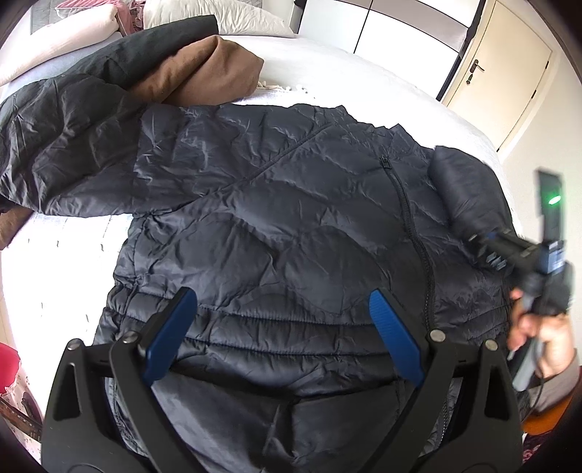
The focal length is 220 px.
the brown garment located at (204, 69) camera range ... 26.6 cm.
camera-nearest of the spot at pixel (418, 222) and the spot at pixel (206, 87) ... The spot at pixel (418, 222).
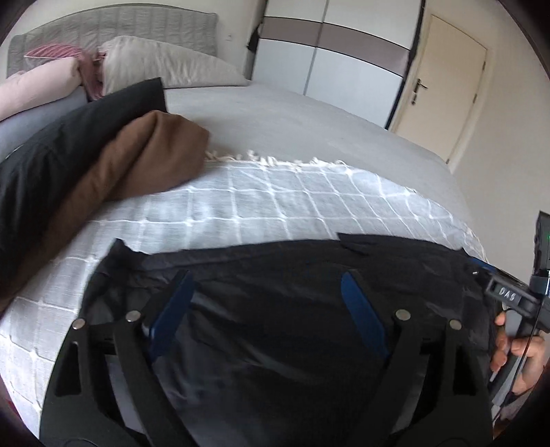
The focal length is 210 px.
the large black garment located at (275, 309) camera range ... 19.5 cm.
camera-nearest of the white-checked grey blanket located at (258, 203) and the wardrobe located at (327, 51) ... The white-checked grey blanket.
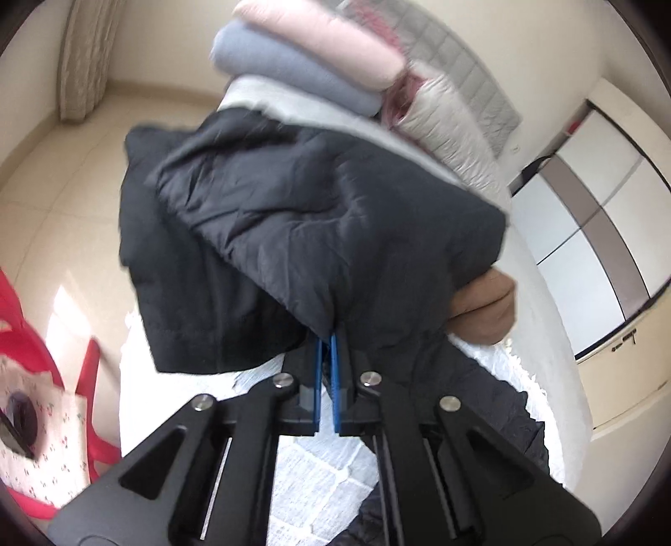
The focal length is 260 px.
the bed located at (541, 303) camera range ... 82.2 cm.
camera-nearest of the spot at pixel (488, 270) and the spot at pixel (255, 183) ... The spot at pixel (255, 183).
